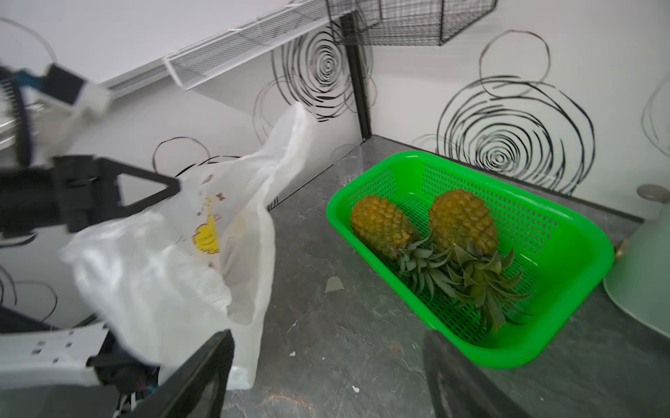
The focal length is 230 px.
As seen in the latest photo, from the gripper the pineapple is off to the right.
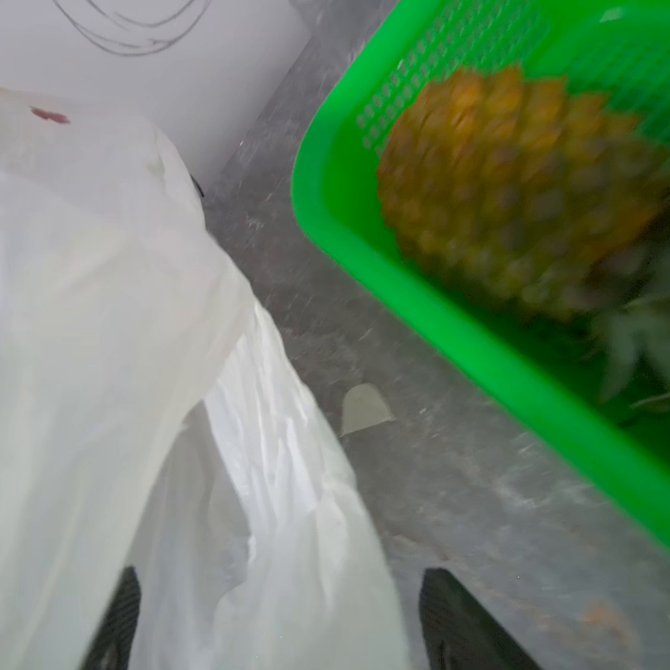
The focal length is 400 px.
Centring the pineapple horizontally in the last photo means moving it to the left.
